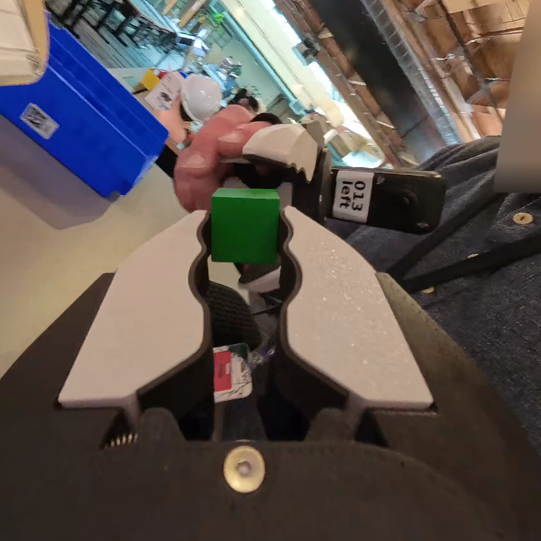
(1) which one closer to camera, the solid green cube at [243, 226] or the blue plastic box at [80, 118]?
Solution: The solid green cube.
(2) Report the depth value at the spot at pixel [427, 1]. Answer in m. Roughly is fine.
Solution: Roughly 3.29 m.
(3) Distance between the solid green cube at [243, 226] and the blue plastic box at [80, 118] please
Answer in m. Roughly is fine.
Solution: Roughly 0.44 m.
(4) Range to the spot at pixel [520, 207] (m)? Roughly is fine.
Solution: Roughly 0.30 m.
